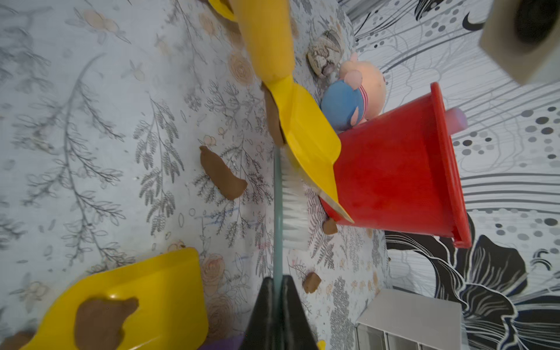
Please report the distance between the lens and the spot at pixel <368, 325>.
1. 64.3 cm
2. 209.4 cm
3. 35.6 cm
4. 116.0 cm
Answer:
3.
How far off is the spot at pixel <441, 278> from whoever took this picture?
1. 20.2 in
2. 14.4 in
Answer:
1.
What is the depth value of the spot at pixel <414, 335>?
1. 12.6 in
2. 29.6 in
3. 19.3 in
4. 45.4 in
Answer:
1.
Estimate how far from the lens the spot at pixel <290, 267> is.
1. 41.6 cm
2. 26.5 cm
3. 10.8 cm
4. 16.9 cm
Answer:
2.
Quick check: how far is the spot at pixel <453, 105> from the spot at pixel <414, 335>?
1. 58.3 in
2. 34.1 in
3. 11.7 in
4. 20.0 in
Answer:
4.
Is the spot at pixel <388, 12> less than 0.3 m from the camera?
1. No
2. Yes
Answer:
1.
